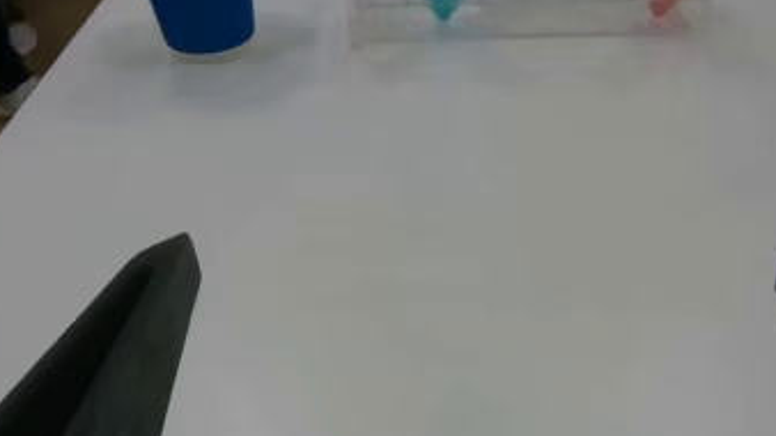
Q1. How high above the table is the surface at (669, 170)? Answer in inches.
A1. Its height is 0.0 inches.

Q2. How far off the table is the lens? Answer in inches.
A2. The camera is at 8.8 inches.

